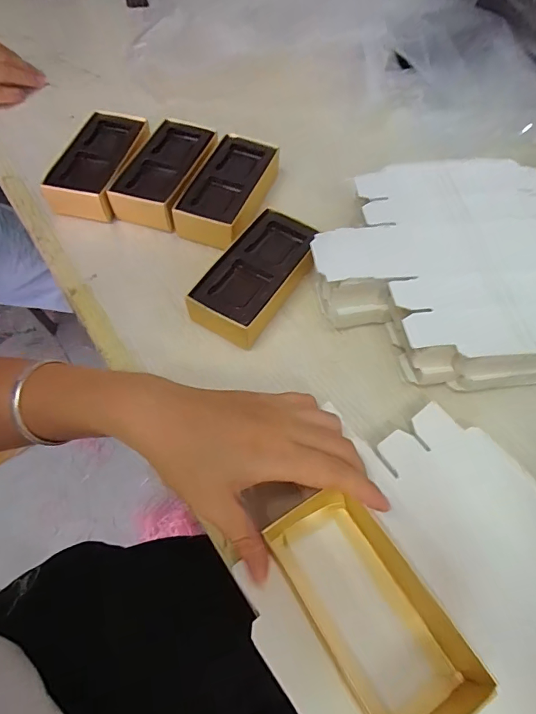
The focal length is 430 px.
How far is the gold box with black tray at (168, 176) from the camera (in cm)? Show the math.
Endpoints: (183, 123), (133, 224)
True size ≈ 10.5 cm
Apparent size = √((183 − 133)² + (224 − 123)²) = 113 px
Distance = focal length × true size ÷ apparent size = 430 × 10.5 ÷ 113 = 40.0 cm
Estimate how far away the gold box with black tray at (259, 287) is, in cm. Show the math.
Endpoints: (296, 220), (212, 332)
True size ≈ 11.2 cm
Apparent size = √((296 − 212)² + (332 − 220)²) = 140 px
Distance = focal length × true size ÷ apparent size = 430 × 11.2 ÷ 140 = 34.4 cm
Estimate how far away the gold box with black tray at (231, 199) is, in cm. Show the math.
Endpoints: (265, 143), (194, 242)
True size ≈ 11.1 cm
Apparent size = √((265 − 194)² + (242 − 143)²) = 122 px
Distance = focal length × true size ÷ apparent size = 430 × 11.1 ÷ 122 = 39.1 cm
